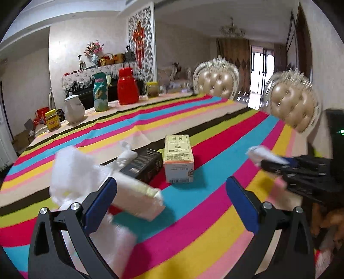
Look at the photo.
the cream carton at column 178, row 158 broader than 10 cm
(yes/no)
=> no
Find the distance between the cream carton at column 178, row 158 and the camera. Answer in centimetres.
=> 22.5 cm
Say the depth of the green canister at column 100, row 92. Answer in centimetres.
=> 66.0 cm
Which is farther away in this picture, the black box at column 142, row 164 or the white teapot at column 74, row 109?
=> the white teapot
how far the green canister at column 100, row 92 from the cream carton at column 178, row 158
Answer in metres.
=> 0.686 m
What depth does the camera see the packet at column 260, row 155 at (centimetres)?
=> 17.6 cm
